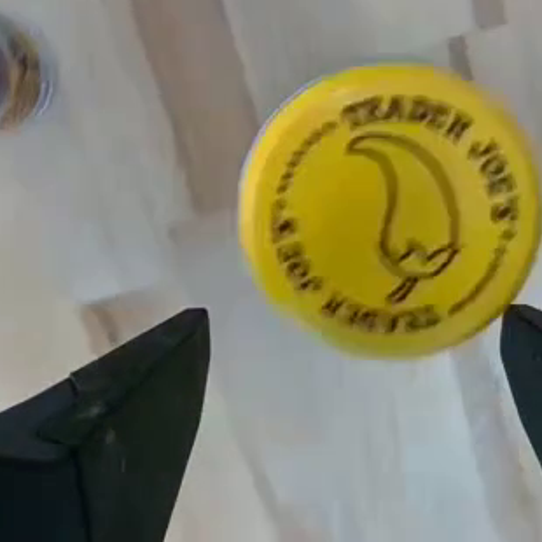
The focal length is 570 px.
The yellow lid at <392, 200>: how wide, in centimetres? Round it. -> 5 centimetres.
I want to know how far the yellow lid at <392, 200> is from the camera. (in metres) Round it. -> 0.09 metres.
